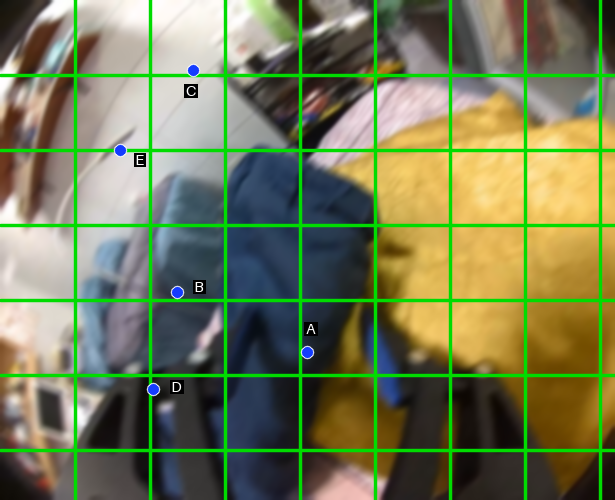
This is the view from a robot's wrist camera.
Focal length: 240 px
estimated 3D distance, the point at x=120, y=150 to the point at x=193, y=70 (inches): 21
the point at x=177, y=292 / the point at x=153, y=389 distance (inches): 29
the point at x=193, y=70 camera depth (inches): 27
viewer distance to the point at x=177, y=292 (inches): 27
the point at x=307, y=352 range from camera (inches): 4
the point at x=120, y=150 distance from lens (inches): 32
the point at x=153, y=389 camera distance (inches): 2
